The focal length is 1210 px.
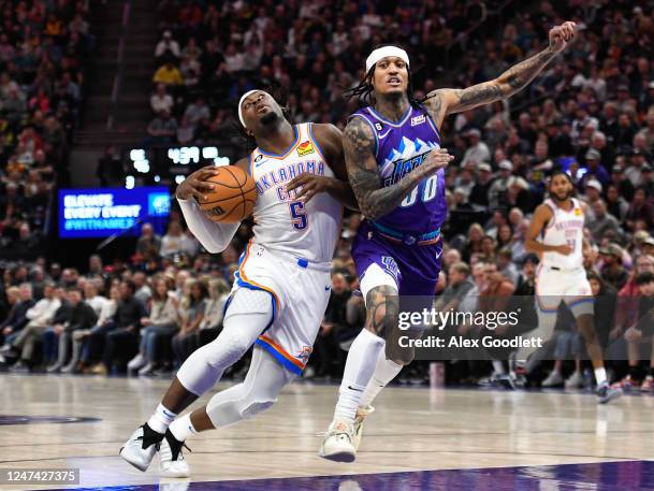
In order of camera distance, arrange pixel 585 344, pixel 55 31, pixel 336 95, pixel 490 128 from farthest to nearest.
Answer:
pixel 55 31, pixel 336 95, pixel 490 128, pixel 585 344

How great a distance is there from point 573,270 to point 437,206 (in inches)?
224

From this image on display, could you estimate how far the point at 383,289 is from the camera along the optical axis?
6.09 meters

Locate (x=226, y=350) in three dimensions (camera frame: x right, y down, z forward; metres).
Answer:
(-0.48, 0.50, 5.75)

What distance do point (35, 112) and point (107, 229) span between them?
441cm

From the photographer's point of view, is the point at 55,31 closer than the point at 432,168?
No

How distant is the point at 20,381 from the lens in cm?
1501

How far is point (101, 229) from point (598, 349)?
12.8m

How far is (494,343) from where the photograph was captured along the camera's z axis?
13.4m

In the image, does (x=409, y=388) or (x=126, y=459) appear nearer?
(x=126, y=459)

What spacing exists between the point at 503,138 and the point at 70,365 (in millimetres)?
7354

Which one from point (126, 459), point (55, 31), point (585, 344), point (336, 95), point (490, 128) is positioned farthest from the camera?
point (55, 31)

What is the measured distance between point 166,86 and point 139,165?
418 cm

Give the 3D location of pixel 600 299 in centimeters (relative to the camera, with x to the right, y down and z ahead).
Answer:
(285, 56, 1261)

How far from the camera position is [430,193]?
631 centimetres

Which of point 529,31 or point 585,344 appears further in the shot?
point 529,31

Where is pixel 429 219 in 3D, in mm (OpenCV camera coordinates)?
(537, -136, 6379)

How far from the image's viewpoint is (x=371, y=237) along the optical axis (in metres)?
6.42

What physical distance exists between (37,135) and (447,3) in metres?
8.62

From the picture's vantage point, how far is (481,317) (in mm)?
13485

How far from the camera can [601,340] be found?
12.3 metres

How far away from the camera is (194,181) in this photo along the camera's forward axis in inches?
236

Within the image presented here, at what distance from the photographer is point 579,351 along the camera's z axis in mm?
12861
